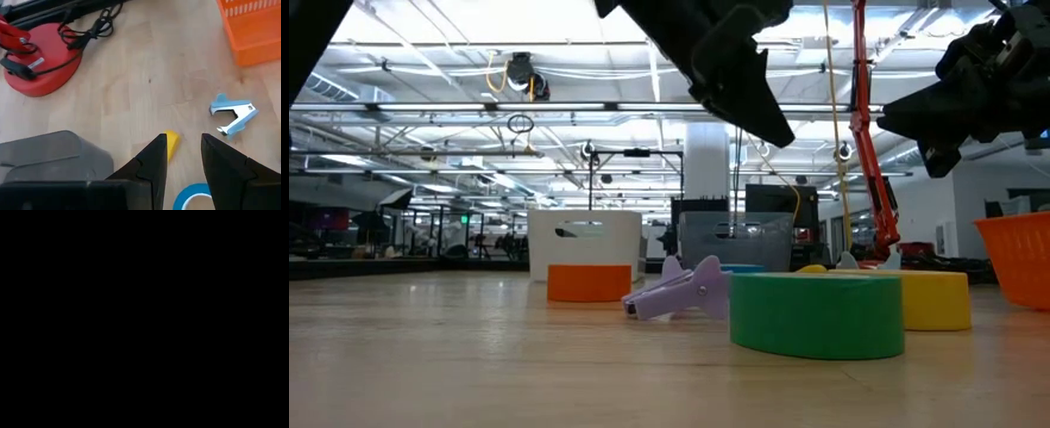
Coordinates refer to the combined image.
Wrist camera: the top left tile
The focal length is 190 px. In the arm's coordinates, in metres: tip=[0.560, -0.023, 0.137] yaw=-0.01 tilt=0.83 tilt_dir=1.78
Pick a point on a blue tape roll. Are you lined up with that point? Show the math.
Blue tape roll: pixel (192, 200)
Spot straight below the gripper: (199, 170)
Gap right in the picture: about -0.010 m
Gap up in the picture: about -0.032 m
Picture right, in the arm's axes = (cos(yaw), sin(yaw)) = (cos(-0.01), sin(-0.01)) = (1.000, -0.010)
Picture up, in the arm's axes = (-sin(yaw), cos(yaw)) = (0.010, 1.000)
Move = gap right * picture right + gap up * picture up = -0.010 * (1.000, -0.010) + (-0.032) * (0.010, 1.000) = (-0.010, -0.032) m
New position = tip + move = (0.560, -0.023) + (-0.010, -0.032) = (0.550, -0.055) m
Distance to move = sqrt((-0.010)^2 + (-0.032)^2) = 0.034 m
Lined up (within 0.02 m)? 0.034 >= 0.02, so no
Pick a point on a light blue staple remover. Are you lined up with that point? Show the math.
Light blue staple remover: pixel (233, 114)
Spot straight below the gripper: (199, 170)
Gap right in the picture: about 0.048 m
Gap up in the picture: about 0.065 m
Picture right, in the arm's axes = (cos(yaw), sin(yaw)) = (cos(-0.01), sin(-0.01)) = (1.000, -0.010)
Picture up, in the arm's axes = (-sin(yaw), cos(yaw)) = (0.010, 1.000)
Move = gap right * picture right + gap up * picture up = 0.048 * (1.000, -0.010) + 0.065 * (0.010, 1.000) = (0.049, 0.065) m
New position = tip + move = (0.560, -0.023) + (0.049, 0.065) = (0.609, 0.042) m
Distance to move = sqrt(0.049^2 + 0.065^2) = 0.081 m
Lined up (within 0.02 m)? 0.081 >= 0.02, so no
